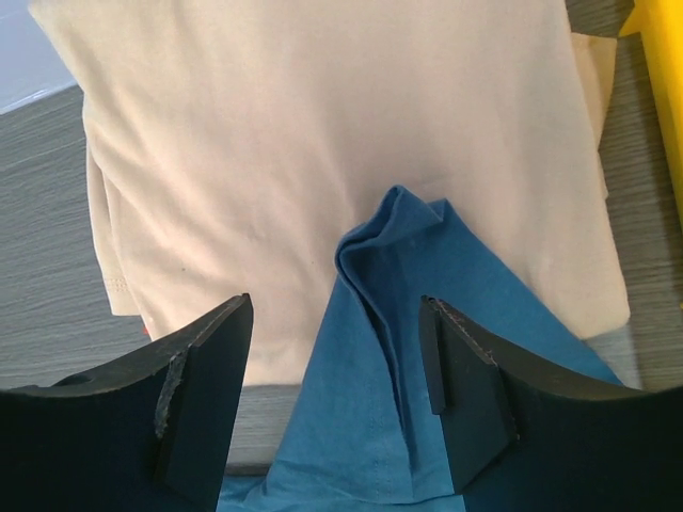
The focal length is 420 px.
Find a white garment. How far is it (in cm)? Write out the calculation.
Pixel: (252, 127)
Endpoints: (91, 203), (590, 125)
Span in the image = sqrt((590 - 91)^2 + (203 - 125)^2) = 505 px
Real span ≈ 24.8 cm
Distance from the camera = focal length * real span / span in the image = 420 * 24.8 / 505 = 20.6 cm
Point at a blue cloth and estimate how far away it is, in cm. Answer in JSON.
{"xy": [361, 448], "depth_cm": 20.4}
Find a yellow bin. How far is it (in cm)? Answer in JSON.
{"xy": [655, 18], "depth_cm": 16.0}
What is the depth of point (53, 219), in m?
0.317
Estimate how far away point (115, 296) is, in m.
0.236
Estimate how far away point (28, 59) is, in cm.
28.0
